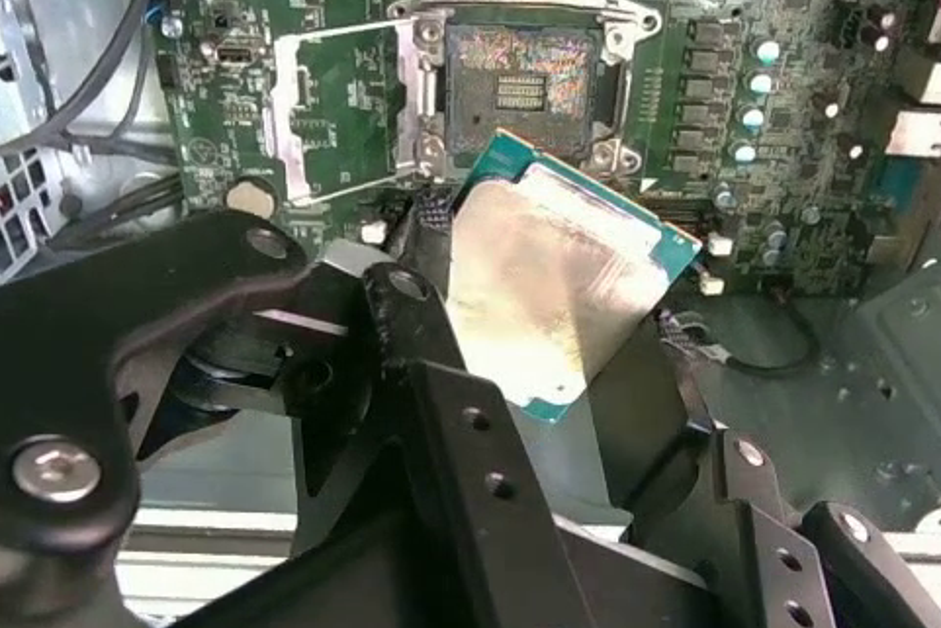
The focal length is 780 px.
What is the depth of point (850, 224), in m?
0.334
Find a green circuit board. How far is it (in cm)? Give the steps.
Pixel: (364, 22)
Edges: (163, 83), (893, 83)
Apparent size = 893 - 163 = 730 px
True size ≈ 28.5 cm
Depth = focal length × true size / apparent size = 780 × 28.5 / 730 = 30.5 cm
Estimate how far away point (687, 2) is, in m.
0.286
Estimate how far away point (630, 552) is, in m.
0.092
